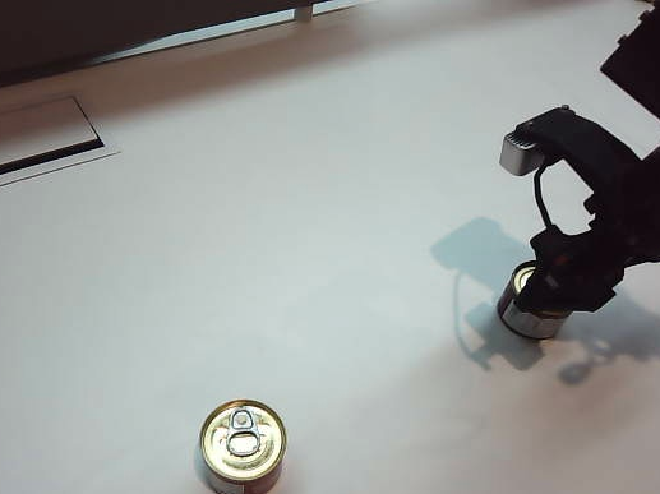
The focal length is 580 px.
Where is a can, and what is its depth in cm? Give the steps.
Pixel: (243, 437)
Endpoints: (202, 458), (286, 440)
Apparent size = sqrt((286 - 202)^2 + (458 - 440)^2) = 86 px
Actual size ≈ 5.2 cm
Distance from the camera = focal length * actual size / apparent size = 580 * 5.2 / 86 = 35.1 cm
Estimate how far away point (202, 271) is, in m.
0.491
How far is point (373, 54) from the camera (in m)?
0.725
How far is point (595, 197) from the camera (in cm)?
37.3
